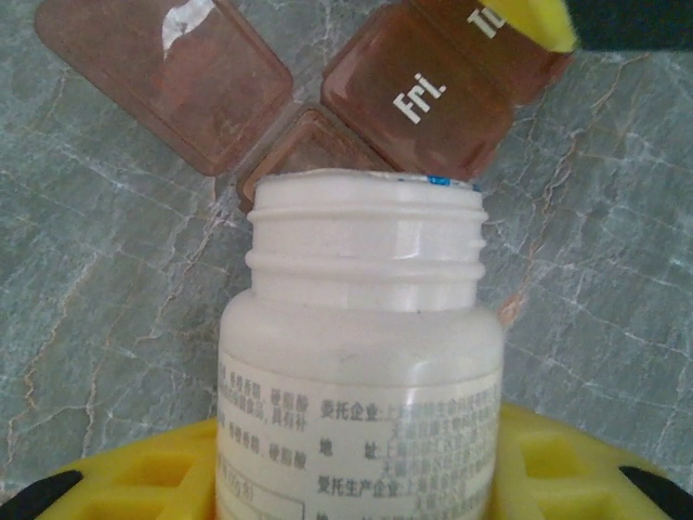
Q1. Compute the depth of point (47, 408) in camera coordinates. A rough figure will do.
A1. ~11cm

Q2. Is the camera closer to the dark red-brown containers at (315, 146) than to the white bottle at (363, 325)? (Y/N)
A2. N

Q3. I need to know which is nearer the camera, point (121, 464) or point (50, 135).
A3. point (121, 464)

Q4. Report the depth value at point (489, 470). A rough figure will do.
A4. ~6cm

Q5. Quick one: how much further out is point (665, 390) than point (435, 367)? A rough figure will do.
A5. ~8cm

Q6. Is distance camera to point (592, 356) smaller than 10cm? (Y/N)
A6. N

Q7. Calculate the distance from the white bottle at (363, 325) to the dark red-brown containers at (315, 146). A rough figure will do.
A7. ~5cm

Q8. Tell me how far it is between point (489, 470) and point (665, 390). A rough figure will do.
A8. ~10cm

